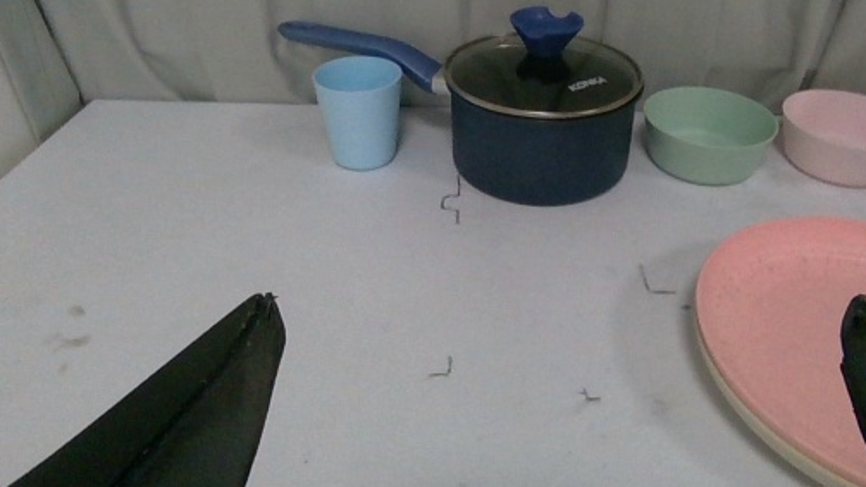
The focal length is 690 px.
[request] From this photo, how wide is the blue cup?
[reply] 6.4 cm, roughly.
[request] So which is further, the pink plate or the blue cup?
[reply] The blue cup, I'd say.
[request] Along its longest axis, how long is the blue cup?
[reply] I make the blue cup about 10.3 cm.
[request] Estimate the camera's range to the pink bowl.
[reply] About 59.0 cm from the camera.
